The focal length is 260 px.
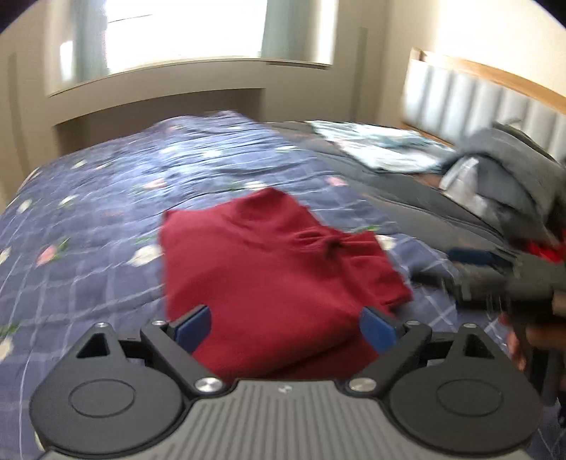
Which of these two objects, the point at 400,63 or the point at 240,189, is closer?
the point at 240,189

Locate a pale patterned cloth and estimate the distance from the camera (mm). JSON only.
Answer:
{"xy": [375, 149], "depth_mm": 907}

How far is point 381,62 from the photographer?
166.9cm

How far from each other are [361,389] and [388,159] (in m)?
0.89

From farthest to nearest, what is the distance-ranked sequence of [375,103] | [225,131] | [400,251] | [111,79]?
[375,103] → [111,79] → [225,131] → [400,251]

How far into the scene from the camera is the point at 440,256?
1.212 ft

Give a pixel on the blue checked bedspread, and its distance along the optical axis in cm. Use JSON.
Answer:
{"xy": [106, 212], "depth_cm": 45.5}

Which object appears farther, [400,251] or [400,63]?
[400,63]

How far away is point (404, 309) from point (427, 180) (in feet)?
2.07

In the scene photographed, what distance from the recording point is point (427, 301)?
30.4 centimetres

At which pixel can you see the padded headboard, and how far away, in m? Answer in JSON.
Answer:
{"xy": [478, 103], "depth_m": 0.942}

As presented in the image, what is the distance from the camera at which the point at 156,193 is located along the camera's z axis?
1.711ft

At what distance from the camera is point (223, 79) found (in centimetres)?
135.2

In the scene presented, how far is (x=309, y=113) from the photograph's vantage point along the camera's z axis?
5.678 ft

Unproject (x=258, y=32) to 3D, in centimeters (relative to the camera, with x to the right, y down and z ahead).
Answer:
(-22.1, -173.4, 160.6)

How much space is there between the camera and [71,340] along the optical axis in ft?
0.75

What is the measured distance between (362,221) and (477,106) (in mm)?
1213

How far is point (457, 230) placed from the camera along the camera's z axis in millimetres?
527

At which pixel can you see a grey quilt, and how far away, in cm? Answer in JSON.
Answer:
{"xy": [425, 212], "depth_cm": 57.5}

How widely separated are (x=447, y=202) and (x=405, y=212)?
0.20 metres

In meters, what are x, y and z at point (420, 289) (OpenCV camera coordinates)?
(0.182, 0.060, 0.320)
